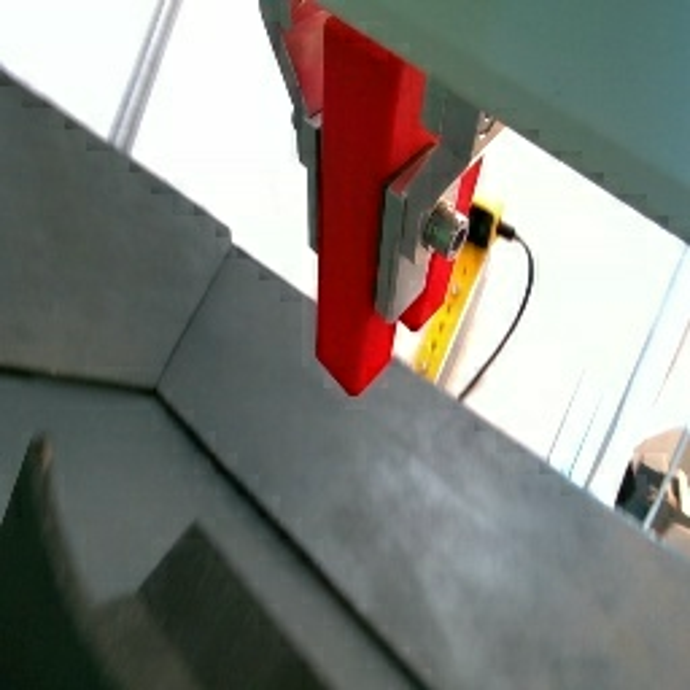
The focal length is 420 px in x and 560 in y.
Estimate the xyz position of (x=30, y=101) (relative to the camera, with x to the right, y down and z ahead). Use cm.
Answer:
(-28.3, -17.2, 38.7)

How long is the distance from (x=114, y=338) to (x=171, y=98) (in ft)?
1.99

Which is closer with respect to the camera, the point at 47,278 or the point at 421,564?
the point at 421,564

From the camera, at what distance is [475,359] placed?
53.9 cm

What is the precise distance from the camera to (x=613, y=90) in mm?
62

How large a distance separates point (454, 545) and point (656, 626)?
15.0cm

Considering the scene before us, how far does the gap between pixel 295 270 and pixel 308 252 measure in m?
0.03

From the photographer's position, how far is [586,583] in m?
0.33

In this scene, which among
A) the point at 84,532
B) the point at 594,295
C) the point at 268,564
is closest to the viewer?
the point at 84,532

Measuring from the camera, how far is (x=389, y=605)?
0.32 meters

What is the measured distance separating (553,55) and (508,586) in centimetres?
33.2

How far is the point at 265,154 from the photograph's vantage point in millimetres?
778

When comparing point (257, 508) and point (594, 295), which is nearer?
point (257, 508)

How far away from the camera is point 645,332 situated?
435 mm

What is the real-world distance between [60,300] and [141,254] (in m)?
0.10

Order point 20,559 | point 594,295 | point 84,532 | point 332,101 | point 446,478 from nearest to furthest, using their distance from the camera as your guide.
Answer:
1. point 332,101
2. point 20,559
3. point 84,532
4. point 446,478
5. point 594,295

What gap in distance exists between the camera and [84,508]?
263 mm

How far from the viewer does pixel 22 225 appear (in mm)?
358

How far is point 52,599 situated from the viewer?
0.14 m

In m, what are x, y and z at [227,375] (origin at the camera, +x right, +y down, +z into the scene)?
(-0.118, 0.023, 0.458)

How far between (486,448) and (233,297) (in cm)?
32.8

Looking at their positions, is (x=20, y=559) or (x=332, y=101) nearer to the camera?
(x=332, y=101)

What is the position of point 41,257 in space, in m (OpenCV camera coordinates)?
(-0.260, -0.060, 0.368)
